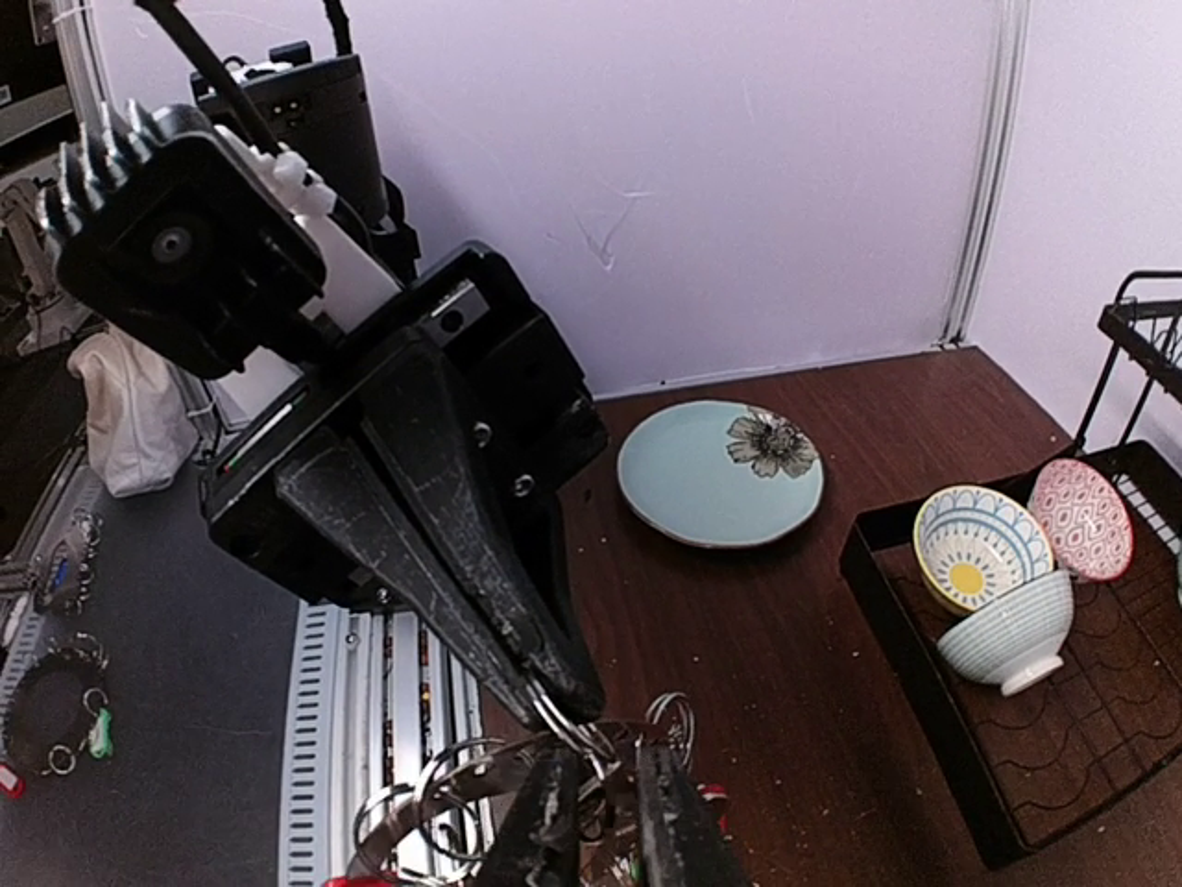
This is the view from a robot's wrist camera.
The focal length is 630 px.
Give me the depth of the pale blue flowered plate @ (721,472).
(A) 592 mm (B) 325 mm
A

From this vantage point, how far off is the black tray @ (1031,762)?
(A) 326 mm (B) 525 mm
A

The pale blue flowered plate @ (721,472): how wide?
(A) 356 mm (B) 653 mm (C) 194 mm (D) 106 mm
C

